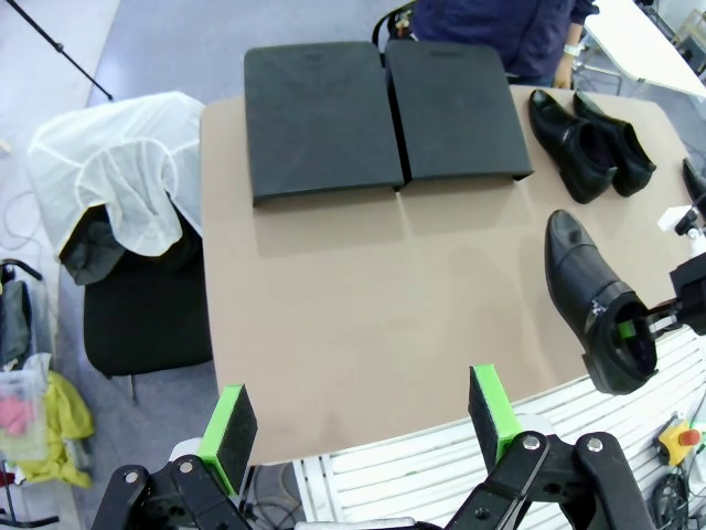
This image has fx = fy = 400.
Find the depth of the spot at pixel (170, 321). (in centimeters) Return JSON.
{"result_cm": 100.5}
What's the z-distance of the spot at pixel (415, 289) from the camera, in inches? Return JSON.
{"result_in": 22.5}
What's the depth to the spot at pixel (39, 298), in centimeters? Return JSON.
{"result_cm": 133.5}
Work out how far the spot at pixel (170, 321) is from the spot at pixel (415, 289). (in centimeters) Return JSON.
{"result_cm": 73.9}
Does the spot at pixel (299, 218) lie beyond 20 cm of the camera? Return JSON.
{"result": true}
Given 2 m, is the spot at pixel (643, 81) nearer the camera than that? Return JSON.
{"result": true}
